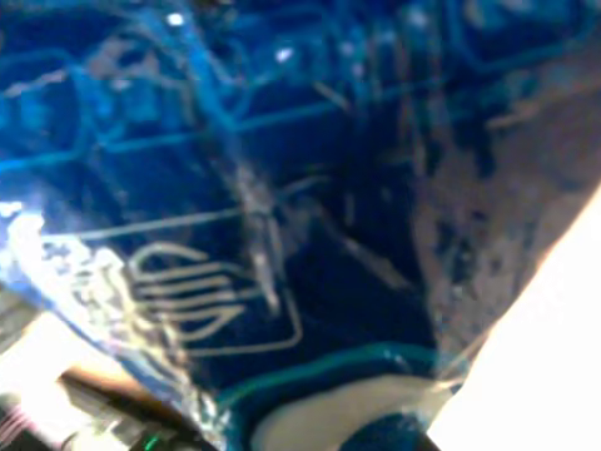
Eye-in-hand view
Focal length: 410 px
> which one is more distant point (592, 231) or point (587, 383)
Point (587, 383), I'd say.
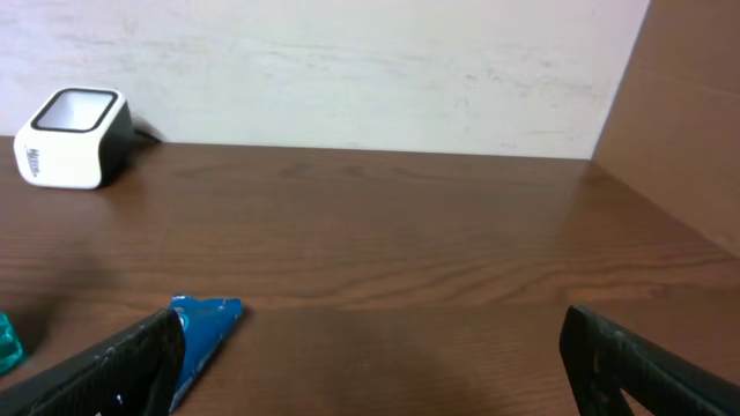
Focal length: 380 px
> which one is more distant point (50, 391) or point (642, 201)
Point (642, 201), I'd say.
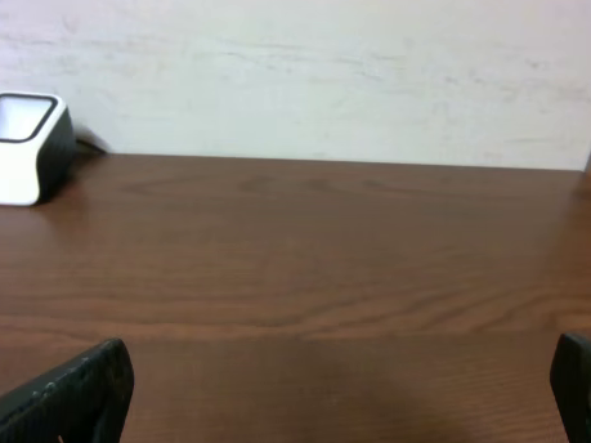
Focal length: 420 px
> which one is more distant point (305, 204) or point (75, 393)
Point (305, 204), I'd say.
